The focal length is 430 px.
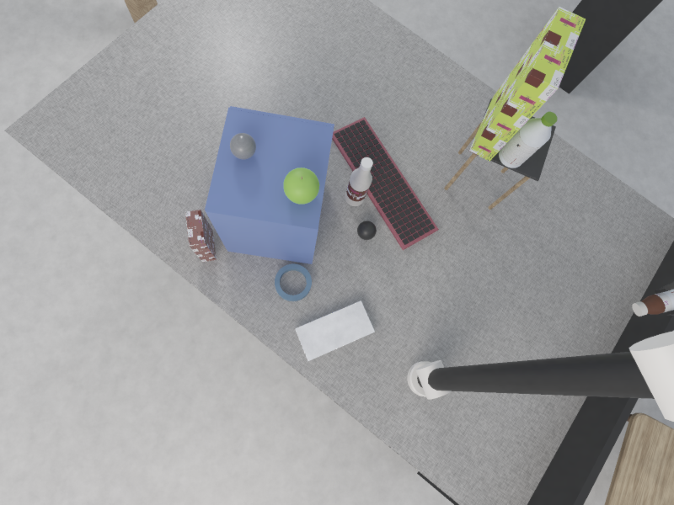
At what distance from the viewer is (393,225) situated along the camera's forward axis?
129.9 centimetres

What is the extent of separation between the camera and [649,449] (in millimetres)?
1571

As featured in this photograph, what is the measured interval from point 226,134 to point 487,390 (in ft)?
2.55

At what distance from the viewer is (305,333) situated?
1.18m

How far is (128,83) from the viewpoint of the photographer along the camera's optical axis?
4.445 ft

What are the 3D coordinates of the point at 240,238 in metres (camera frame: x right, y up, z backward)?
(-0.245, 0.035, -1.102)

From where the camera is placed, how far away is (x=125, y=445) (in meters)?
1.82

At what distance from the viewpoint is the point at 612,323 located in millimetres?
1305

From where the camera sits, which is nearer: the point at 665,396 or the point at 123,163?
the point at 665,396

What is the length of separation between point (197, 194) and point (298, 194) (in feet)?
1.67

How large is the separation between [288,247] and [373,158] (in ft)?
1.43

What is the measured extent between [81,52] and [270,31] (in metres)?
1.42

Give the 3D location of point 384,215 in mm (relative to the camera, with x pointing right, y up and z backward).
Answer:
(144, 113, -1309)

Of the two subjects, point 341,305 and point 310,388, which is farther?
point 310,388

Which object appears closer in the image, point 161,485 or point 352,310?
point 352,310

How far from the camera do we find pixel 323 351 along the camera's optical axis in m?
1.17

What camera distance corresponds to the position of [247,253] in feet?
4.08
